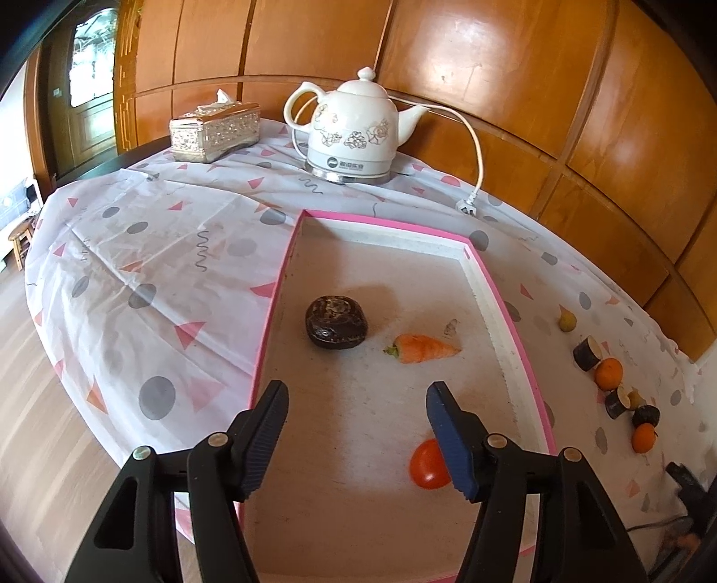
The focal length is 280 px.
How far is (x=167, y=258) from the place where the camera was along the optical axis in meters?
0.221

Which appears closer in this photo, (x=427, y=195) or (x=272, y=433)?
(x=272, y=433)

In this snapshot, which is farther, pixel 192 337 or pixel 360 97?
pixel 360 97

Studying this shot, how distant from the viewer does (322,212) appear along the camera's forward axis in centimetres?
26.3

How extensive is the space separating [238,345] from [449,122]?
49.6 centimetres

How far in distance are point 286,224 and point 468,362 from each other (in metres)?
0.233

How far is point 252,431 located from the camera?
0.077m

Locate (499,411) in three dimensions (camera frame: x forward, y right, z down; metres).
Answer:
(0.177, 0.108, 0.074)

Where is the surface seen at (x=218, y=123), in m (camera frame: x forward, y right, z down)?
(0.363, -0.250, -0.341)

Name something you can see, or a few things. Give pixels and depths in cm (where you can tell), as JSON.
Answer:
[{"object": "wood-panelled wall", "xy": [493, 67]}, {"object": "pink-rimmed tray", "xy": [502, 305], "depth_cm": 22.0}]

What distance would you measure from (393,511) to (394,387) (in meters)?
0.082

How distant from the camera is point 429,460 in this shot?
127 millimetres

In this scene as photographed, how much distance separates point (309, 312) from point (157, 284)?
147mm

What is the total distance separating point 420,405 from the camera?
0.565ft

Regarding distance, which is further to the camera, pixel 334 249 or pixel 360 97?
pixel 360 97

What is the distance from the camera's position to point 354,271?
0.248 metres

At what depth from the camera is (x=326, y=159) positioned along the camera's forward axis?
0.376 metres

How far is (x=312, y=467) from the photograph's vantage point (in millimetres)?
134
